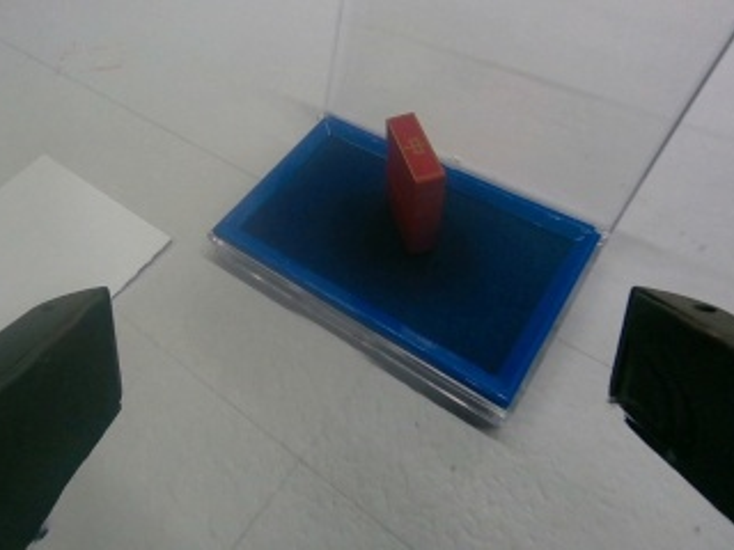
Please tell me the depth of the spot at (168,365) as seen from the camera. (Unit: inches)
Roughly 7.5 inches.
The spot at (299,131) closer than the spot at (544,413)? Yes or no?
No.
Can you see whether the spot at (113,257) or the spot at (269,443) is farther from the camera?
The spot at (113,257).
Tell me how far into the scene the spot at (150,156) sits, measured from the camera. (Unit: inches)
Roughly 9.9 inches.
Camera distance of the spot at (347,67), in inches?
Roughly 10.4 inches.
